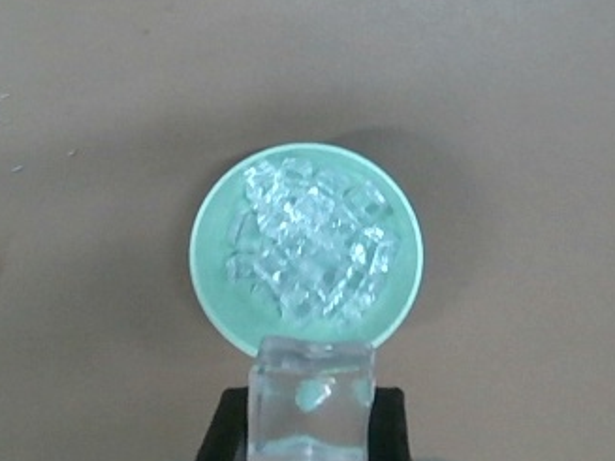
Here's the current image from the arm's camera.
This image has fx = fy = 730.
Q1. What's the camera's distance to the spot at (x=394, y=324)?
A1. 43 cm

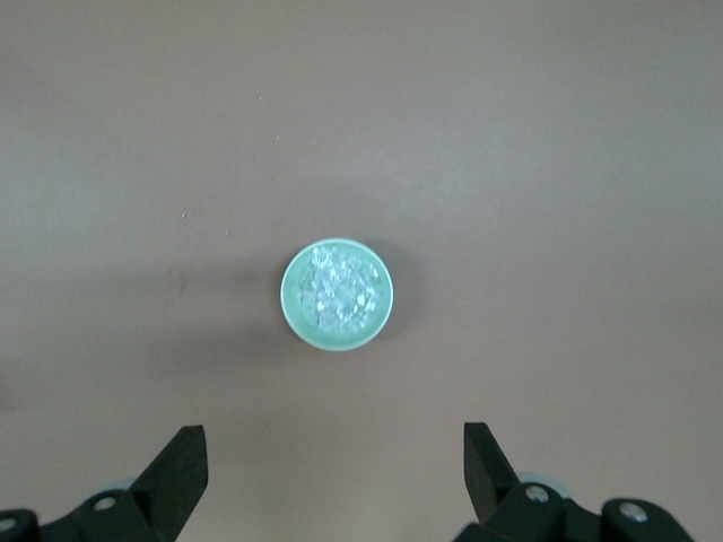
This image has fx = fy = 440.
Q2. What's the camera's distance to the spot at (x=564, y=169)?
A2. 56 cm

